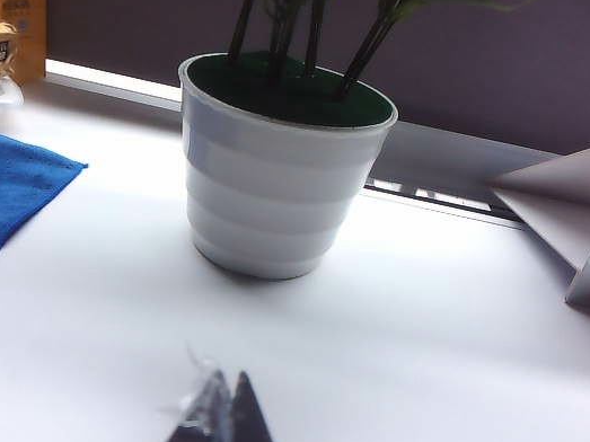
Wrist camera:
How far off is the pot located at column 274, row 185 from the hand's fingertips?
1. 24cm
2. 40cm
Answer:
1
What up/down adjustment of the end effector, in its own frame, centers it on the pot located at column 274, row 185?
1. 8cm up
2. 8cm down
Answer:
2
